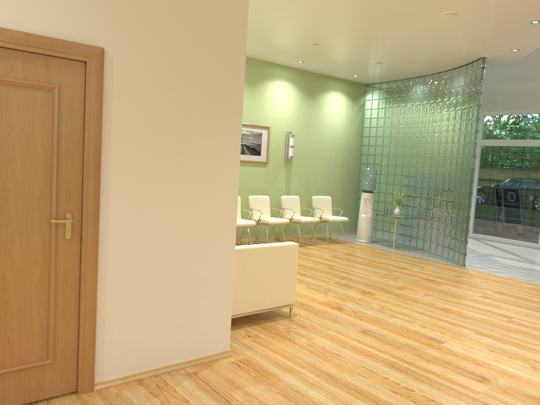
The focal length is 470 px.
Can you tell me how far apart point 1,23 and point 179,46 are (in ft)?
3.40

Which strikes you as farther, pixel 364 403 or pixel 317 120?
pixel 317 120

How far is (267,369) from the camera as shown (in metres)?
3.41

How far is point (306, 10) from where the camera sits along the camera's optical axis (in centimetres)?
564

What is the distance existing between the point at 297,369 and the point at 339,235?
6.98 metres

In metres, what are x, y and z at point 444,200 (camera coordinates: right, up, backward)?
(3.13, 0.03, -8.40)

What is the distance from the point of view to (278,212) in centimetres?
916

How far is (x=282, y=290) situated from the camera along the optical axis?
4.47 metres

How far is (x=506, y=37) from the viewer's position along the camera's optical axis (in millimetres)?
6231

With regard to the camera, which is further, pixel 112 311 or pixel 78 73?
pixel 112 311

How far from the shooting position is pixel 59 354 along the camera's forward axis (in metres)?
2.82

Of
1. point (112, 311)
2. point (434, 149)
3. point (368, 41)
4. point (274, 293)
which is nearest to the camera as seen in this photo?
point (112, 311)

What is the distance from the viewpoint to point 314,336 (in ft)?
13.5

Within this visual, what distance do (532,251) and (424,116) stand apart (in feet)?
12.1

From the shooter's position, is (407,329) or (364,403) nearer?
(364,403)

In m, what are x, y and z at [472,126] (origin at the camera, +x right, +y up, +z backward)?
(3.28, 1.23, -7.58)

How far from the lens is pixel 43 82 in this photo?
8.56 ft

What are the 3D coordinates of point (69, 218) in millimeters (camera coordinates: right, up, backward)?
(-1184, -92, -2768)

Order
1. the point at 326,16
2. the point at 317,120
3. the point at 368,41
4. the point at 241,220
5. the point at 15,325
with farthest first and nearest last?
the point at 317,120 > the point at 241,220 > the point at 368,41 > the point at 326,16 > the point at 15,325

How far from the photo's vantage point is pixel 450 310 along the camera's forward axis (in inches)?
203

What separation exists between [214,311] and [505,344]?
269 cm

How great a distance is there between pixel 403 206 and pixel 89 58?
779 cm

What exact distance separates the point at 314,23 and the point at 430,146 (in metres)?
3.86
